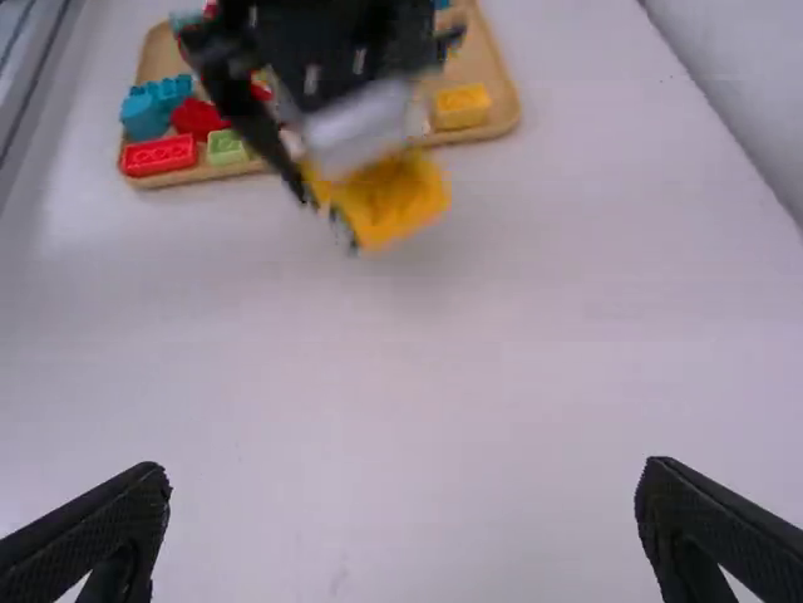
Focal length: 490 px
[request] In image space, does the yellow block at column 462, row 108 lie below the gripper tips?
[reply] No.
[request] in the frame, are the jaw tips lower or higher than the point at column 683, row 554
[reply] In the frame, the jaw tips appear higher than the point at column 683, row 554.
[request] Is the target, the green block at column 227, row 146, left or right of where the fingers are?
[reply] Left!
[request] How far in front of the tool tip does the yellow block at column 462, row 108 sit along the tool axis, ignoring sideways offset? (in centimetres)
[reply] It's 40.3 centimetres.
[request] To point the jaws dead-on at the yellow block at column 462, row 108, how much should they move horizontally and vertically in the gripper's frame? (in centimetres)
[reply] It's 5.0 centimetres to the right and 4.1 centimetres up.
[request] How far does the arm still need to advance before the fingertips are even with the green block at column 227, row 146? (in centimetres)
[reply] 38.5 centimetres ahead.
